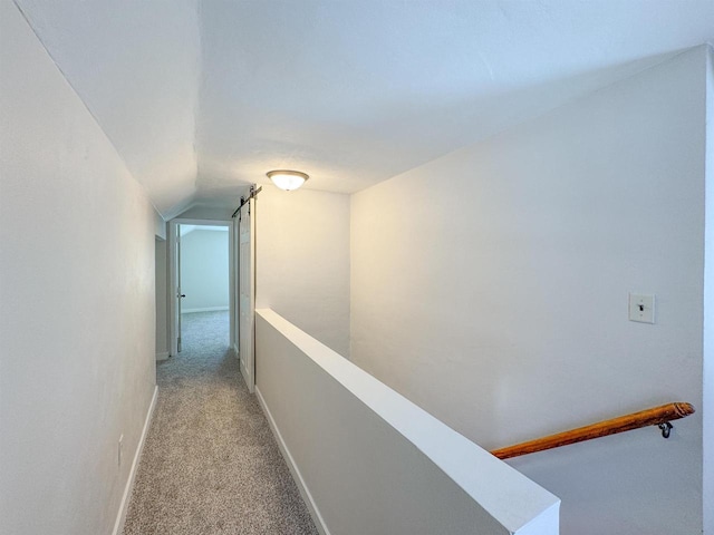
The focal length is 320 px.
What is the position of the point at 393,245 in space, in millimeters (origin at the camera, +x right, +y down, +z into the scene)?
(333, -200, 2939)

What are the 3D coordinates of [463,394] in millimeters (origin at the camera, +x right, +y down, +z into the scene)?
(719, 854, 2158)

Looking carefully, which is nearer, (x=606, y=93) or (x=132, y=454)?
(x=606, y=93)

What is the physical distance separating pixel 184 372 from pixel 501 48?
4411 mm

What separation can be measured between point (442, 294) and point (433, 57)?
156 centimetres

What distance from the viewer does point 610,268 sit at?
1.39 metres

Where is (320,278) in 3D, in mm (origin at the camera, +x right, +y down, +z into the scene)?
(-404, 118, 3561)

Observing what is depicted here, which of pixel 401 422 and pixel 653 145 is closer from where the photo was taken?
pixel 401 422

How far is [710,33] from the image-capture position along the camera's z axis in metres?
1.10

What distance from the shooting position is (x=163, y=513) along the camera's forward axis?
179cm

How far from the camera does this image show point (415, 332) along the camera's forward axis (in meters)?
2.66

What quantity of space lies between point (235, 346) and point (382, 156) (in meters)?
3.68

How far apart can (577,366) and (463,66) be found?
1.42 m

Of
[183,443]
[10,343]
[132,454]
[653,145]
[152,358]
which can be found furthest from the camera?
[152,358]

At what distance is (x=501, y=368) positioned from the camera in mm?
1883

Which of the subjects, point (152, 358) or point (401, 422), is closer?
point (401, 422)

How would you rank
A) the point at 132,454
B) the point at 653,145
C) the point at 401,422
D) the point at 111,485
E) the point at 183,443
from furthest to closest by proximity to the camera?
the point at 183,443 > the point at 132,454 > the point at 111,485 > the point at 653,145 > the point at 401,422

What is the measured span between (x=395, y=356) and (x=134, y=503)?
2045 mm

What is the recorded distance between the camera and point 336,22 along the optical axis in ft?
3.38

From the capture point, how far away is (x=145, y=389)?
8.62 ft

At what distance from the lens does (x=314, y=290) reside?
11.6ft

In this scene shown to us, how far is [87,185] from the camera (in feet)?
4.13

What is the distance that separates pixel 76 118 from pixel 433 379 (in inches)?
97.3
